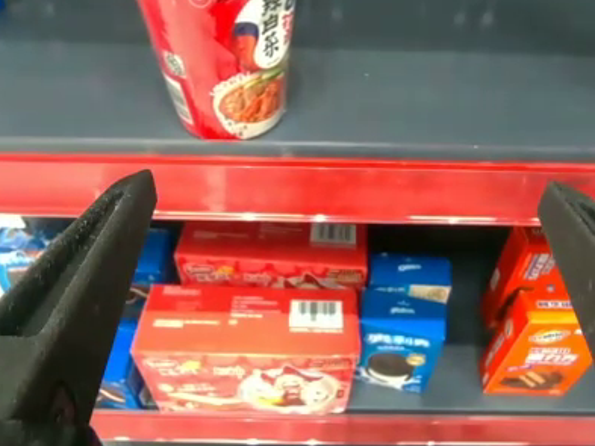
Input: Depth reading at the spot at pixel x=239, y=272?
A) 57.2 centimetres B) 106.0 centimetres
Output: A)
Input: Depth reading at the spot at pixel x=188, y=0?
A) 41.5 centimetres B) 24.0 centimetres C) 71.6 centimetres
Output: B)
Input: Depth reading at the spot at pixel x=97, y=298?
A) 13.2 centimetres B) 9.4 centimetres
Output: B)
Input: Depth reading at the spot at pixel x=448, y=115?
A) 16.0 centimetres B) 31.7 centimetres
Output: B)
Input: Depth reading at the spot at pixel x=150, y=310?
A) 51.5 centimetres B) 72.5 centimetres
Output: A)
